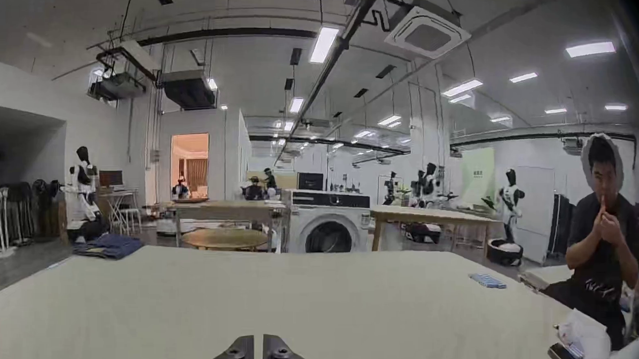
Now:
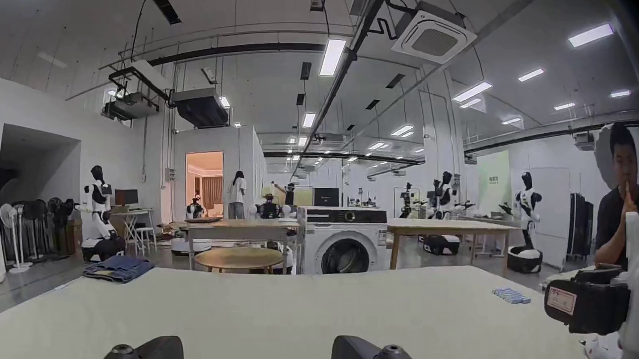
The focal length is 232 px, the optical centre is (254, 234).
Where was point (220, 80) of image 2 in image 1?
[209, 62]
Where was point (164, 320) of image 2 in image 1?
[156, 297]
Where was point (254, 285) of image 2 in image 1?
[240, 261]
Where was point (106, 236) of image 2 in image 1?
[91, 217]
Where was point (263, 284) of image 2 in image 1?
[249, 261]
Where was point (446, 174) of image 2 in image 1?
[430, 165]
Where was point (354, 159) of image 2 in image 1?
[340, 146]
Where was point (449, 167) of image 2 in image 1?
[434, 158]
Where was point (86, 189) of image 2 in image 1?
[71, 170]
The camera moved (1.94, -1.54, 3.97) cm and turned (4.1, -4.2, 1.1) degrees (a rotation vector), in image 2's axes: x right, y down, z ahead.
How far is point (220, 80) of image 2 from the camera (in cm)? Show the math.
Match in image 1: (209, 62)
Lens distortion: too large to triangulate
Depth by eye ≈ 662.4 cm
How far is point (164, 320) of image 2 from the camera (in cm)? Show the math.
Match in image 1: (156, 297)
Lens distortion: too large to triangulate
Depth by eye ≈ 55.4 cm
